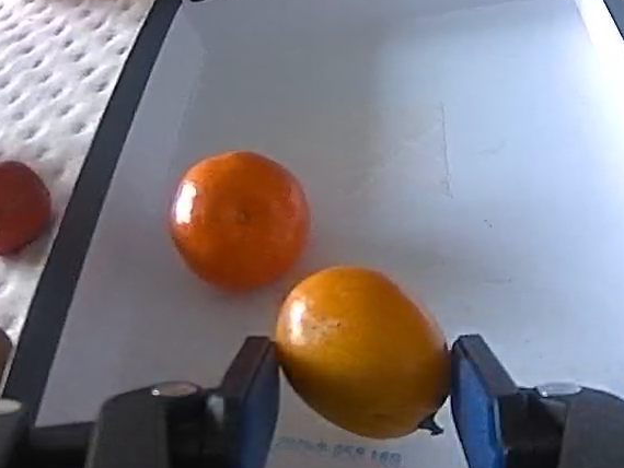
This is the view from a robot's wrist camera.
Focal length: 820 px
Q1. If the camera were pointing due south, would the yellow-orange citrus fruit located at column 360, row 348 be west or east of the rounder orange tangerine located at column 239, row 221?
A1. west

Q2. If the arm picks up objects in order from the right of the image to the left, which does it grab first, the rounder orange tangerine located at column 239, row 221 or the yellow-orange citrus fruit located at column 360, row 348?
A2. the yellow-orange citrus fruit

